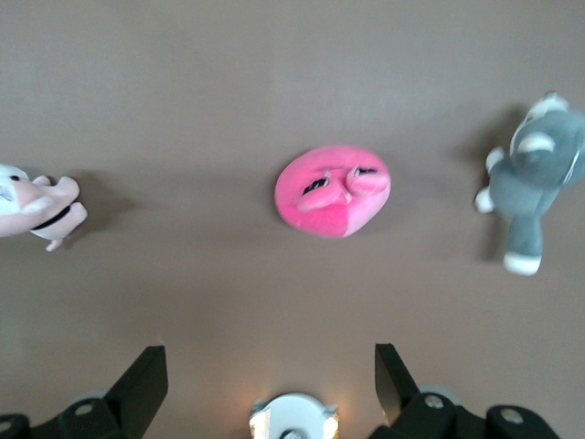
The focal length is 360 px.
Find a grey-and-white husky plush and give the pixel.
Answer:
(534, 174)

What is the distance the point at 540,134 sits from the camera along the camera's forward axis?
0.489 meters

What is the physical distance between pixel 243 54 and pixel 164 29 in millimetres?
139

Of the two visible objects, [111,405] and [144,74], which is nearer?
[111,405]

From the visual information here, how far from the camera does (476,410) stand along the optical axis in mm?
766

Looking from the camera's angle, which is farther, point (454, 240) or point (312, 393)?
point (312, 393)

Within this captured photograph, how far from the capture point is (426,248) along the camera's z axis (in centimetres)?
67.9

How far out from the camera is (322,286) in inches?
27.77

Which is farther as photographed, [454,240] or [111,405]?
[454,240]

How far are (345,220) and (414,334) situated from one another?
13.65 inches

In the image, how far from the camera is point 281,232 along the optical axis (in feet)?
2.234

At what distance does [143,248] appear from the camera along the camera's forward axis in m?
0.697

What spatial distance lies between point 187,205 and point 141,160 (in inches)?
4.63

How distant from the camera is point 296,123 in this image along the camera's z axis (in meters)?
0.630

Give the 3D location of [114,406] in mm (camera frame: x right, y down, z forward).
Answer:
(-58, 59, 112)

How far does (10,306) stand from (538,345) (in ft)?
3.622

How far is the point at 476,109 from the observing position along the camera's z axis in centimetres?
61.3

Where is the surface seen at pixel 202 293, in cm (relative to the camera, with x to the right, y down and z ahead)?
(-18.7, 14.6, 71.7)
